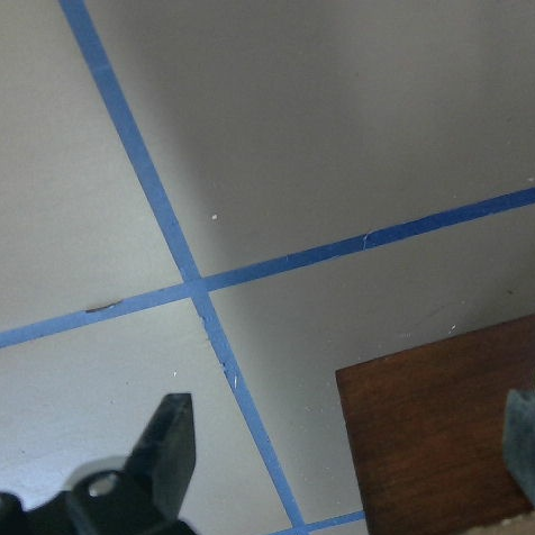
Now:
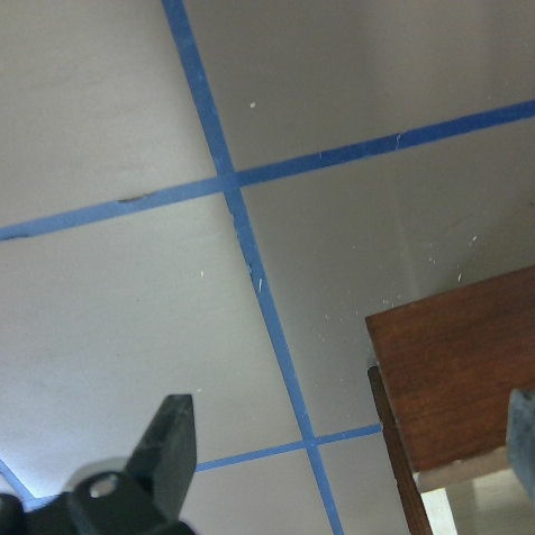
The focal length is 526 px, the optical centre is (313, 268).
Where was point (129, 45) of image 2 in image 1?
[86, 168]
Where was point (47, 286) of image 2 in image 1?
[20, 393]
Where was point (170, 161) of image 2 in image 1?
[135, 272]
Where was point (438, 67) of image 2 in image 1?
[400, 172]
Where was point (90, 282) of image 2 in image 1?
[63, 388]
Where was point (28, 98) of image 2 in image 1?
out of view
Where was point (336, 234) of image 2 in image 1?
[309, 331]
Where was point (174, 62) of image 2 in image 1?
[132, 181]
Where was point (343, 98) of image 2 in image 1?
[305, 205]
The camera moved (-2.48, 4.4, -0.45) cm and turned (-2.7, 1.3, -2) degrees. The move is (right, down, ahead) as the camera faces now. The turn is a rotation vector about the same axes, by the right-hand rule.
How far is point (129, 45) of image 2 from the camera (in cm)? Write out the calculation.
In image 1: (86, 168)
Lens distortion: small
Corrected for the turn = (86, 168) rotated by (2.7, -1.3, 2) degrees = (73, 133)
Shift in y = 133 - 45 = 88 px
Pixels from centre = 133 - 268 = -135 px
Depth = (focal length · move down - pixels from centre · move ahead) / shift = (526 · 4.4 - (-135) · (-0.45)) / 88 = (2314.4 - 60.75) / 88 = 2253.65 / 88 = 25.6 cm
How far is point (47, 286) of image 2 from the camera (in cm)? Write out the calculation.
In image 1: (20, 393)
Lens distortion: small
Corrected for the turn = (20, 393) rotated by (2.7, -1.3, 2) degrees = (3, 358)
Shift in y = 358 - 286 = 72 px
Pixels from centre = 358 - 268 = 90 px
Depth = (focal length · move down - pixels from centre · move ahead) / shift = (526 · 4.4 - 90 · (-0.45)) / 72 = (2314.4 - (-40.5)) / 72 = 2354.9 / 72 = 32.7 cm
